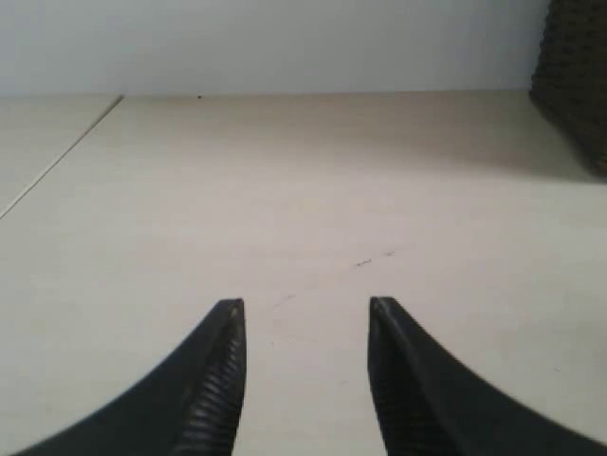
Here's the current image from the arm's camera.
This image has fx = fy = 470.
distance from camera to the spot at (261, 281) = 37.2 cm.
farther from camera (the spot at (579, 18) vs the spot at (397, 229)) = The spot at (579, 18).
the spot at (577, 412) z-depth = 27.0 cm.
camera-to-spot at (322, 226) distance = 42.4 cm.
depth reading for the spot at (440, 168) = 49.1 cm.
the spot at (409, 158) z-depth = 51.3 cm.
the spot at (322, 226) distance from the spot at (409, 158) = 15.1 cm.
